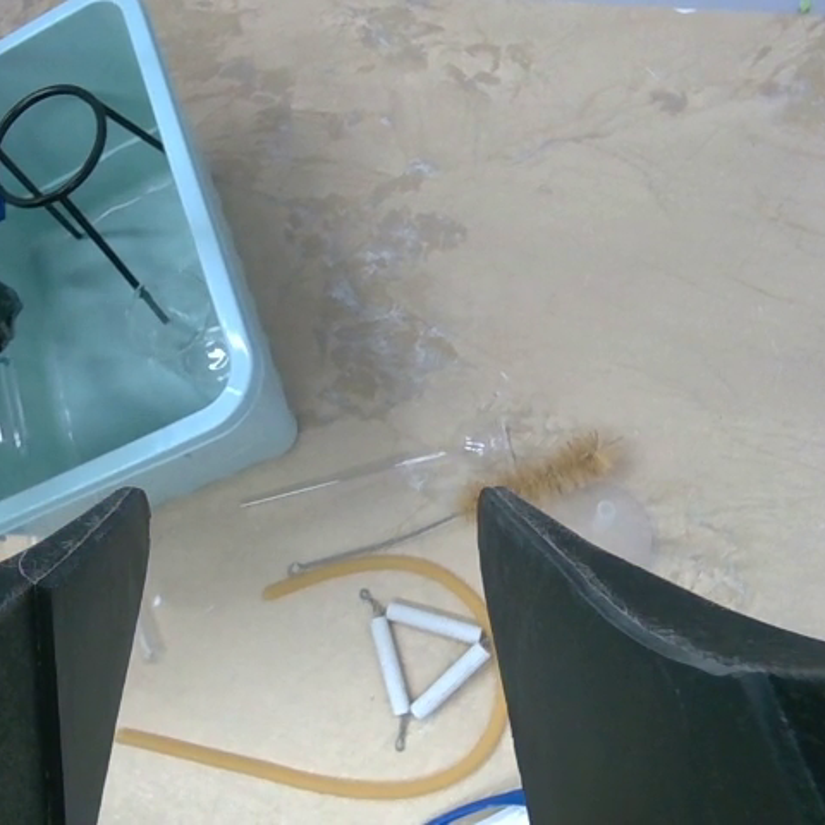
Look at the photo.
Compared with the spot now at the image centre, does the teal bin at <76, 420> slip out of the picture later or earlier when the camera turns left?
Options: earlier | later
later
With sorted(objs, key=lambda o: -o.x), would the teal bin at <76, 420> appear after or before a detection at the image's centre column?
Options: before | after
after
